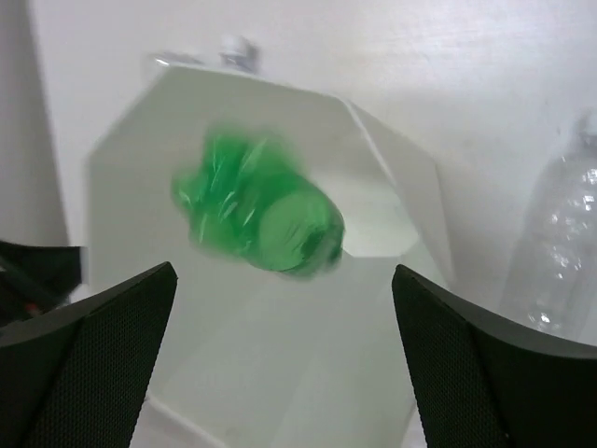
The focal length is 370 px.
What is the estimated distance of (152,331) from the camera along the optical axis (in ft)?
0.416

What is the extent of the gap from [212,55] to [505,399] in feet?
1.703

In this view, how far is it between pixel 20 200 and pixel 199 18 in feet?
1.616

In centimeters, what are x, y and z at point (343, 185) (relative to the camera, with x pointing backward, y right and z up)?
(-42.7, 5.2, 5.2)

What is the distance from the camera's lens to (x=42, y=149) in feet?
2.280

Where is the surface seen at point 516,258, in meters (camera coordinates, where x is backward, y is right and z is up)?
(-0.384, 0.231, -0.030)

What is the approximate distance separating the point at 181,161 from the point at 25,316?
0.239m

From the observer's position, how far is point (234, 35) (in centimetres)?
46.4

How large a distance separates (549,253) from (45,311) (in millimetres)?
501

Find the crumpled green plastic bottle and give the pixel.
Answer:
(256,219)

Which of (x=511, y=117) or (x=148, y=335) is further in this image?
(x=511, y=117)

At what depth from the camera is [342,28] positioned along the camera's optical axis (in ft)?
1.324

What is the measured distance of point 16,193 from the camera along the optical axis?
0.670 m

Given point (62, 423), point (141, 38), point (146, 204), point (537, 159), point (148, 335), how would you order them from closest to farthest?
point (62, 423) < point (148, 335) < point (146, 204) < point (537, 159) < point (141, 38)

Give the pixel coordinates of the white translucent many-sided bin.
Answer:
(392, 177)

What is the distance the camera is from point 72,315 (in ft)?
0.299

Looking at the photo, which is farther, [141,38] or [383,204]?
[141,38]

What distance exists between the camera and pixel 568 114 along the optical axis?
33.5 centimetres

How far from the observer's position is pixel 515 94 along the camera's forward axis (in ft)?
1.145
